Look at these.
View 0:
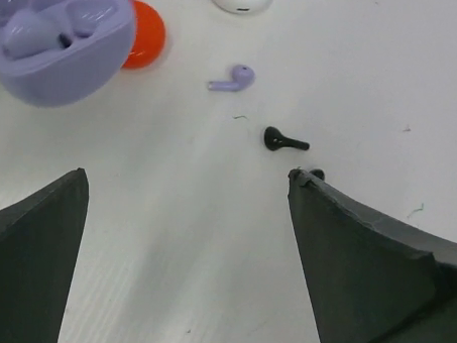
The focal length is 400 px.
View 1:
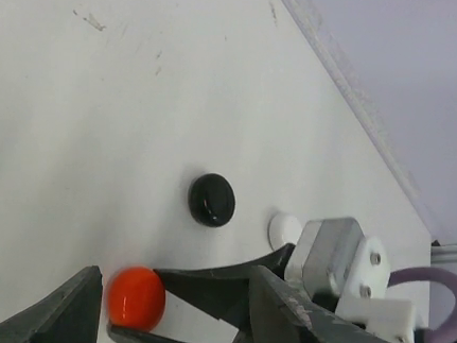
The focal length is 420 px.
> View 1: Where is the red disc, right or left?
left
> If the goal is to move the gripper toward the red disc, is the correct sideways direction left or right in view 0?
left
